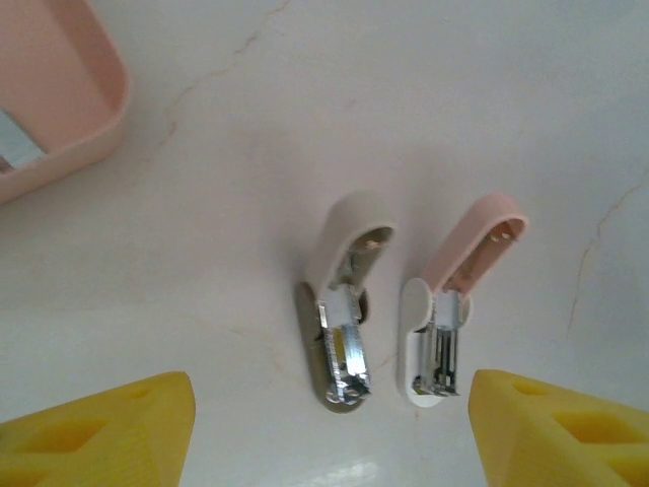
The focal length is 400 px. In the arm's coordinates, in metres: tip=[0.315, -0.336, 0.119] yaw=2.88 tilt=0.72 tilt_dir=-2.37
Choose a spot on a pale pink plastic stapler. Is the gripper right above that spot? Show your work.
Pale pink plastic stapler: at (436, 301)
Spot straight below the gripper: (244, 349)
Error right in the picture: about 0.090 m
Error up in the picture: about 0.021 m
Picture right, in the arm's axes = (cos(yaw), sin(yaw)) = (cos(2.88), sin(2.88)) = (-0.966, 0.259)
Picture up, in the arm's axes = (-sin(yaw), cos(yaw)) = (-0.259, -0.966)
Move = error right * picture right + error up * picture up = 0.090 * (-0.966, 0.259) + 0.021 * (-0.259, -0.966) = (-0.092, 0.003) m
New position = tip + move = (0.315, -0.336) + (-0.092, 0.003) = (0.223, -0.333) m
Distance to move = sqrt((-0.092)^2 + 0.003^2) = 0.092 m
Lined up (within 0.02 m)? 0.092 >= 0.02, so no
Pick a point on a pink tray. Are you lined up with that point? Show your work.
Pink tray: at (64, 75)
Spot straight below the gripper: (244, 349)
Error right in the picture: about -0.079 m
Error up in the picture: about 0.118 m
Picture right, in the arm's axes = (cos(yaw), sin(yaw)) = (cos(2.88), sin(2.88)) = (-0.966, 0.259)
Picture up, in the arm's axes = (-sin(yaw), cos(yaw)) = (-0.259, -0.966)
Move = error right * picture right + error up * picture up = -0.079 * (-0.966, 0.259) + 0.118 * (-0.259, -0.966) = (0.046, -0.134) m
New position = tip + move = (0.315, -0.336) + (0.046, -0.134) = (0.361, -0.470) m
Distance to move = sqrt(0.046^2 + (-0.134)^2) = 0.142 m
Lined up (within 0.02 m)? 0.142 >= 0.02, so no
